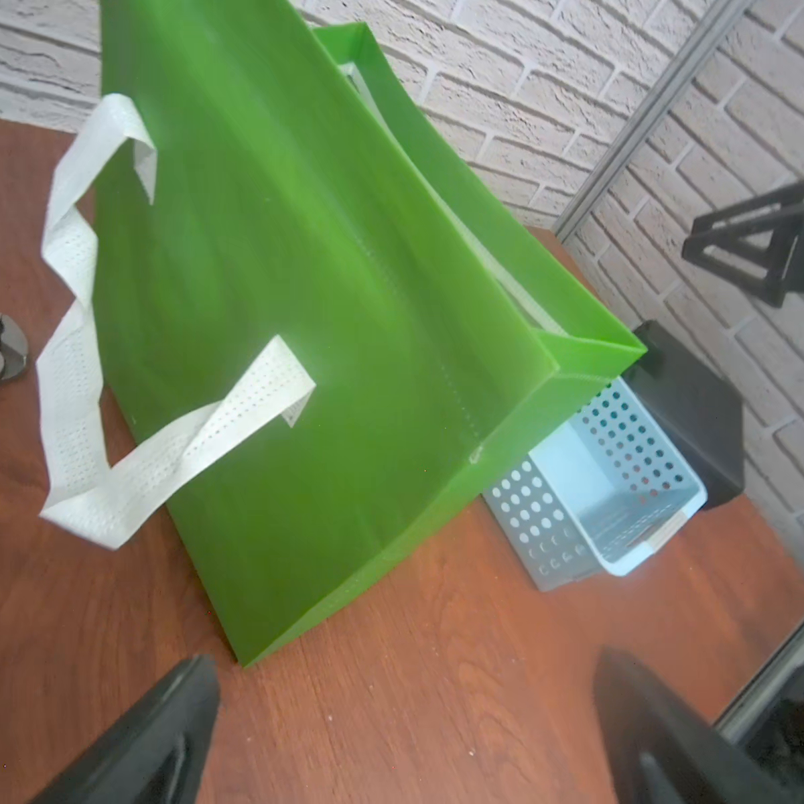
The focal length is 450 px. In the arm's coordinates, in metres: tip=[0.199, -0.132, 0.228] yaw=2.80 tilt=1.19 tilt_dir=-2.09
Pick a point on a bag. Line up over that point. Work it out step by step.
Bag: at (322, 230)
Going straight down, the gripper lands at: (245, 754)
Error right in the image ≈ -0.038 m (measured in the arm's xy plane; from this camera angle, the point appears right of the landing spot)
Error up in the image ≈ 0.096 m
Image right, in the arm's axes = (cos(yaw), sin(yaw)) = (cos(2.80), sin(2.80)) = (-0.942, 0.335)
Image up, in the arm's axes = (-sin(yaw), cos(yaw)) = (-0.335, -0.942)
Move = error right × image right + error up × image up = -0.038 × (-0.942, 0.335) + 0.096 × (-0.335, -0.942) = (0.004, -0.103) m
Goal = tip + move = (0.199, -0.132) + (0.004, -0.103) = (0.203, -0.235) m
Length of the move = √(0.004² + (-0.103)²) = 0.103 m
Already lined up (within 0.02 m)? 0.103 ≥ 0.02, so no
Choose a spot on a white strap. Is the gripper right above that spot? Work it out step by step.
White strap: at (103, 500)
Going straight down, the gripper lands at: (245, 754)
Error right in the image ≈ -0.080 m
Error up in the image ≈ 0.050 m
Image right, in the arm's axes = (cos(yaw), sin(yaw)) = (cos(2.80), sin(2.80)) = (-0.942, 0.335)
Image up, in the arm's axes = (-sin(yaw), cos(yaw)) = (-0.335, -0.942)
Move = error right × image right + error up × image up = -0.080 × (-0.942, 0.335) + 0.050 × (-0.335, -0.942) = (0.059, -0.074) m
Goal = tip + move = (0.199, -0.132) + (0.059, -0.074) = (0.258, -0.206) m
Length of the move = √(0.059² + (-0.074)²) = 0.095 m
Lined up (within 0.02 m)? 0.095 ≥ 0.02, so no
